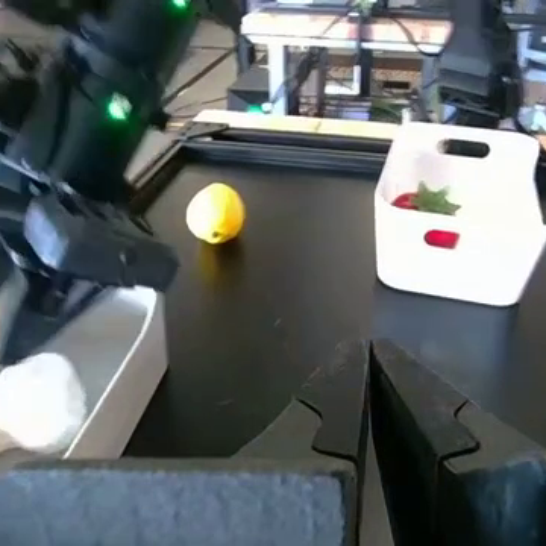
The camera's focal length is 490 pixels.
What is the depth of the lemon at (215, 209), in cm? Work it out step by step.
Physical size ≈ 5.7 cm
Opposite edges: (215, 184), (215, 243)
Size in pixels = 243 − 184 = 59 px
Depth = focal length × physical size / size in pixels = 490 × 5.7 / 59 = 47.3 cm
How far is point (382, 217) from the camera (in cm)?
37.9
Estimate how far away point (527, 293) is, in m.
0.419
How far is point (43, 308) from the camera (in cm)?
24.0
